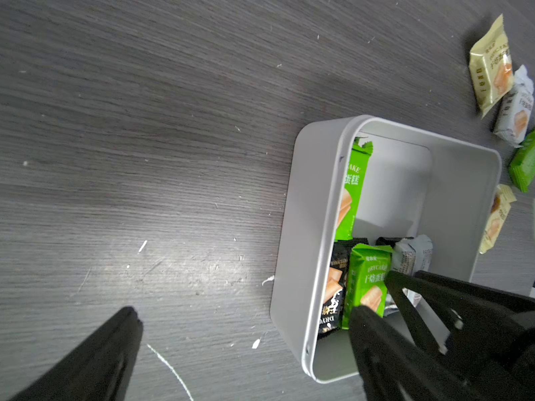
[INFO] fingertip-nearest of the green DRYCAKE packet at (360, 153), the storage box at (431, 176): The green DRYCAKE packet.
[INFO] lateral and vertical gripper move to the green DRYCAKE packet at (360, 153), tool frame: Right by 9.5 cm / up by 3.7 cm.
